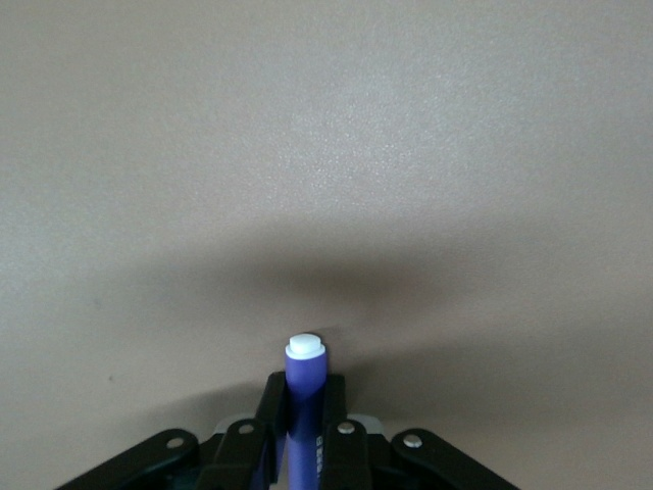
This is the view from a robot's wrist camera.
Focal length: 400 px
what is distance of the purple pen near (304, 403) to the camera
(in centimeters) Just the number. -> 14.6
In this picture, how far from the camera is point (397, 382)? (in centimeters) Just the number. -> 14.7
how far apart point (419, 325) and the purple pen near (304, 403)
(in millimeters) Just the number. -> 51
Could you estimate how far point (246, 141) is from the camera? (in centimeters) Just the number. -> 13.6
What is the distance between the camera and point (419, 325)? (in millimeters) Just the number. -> 143
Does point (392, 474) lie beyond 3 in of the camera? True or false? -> true
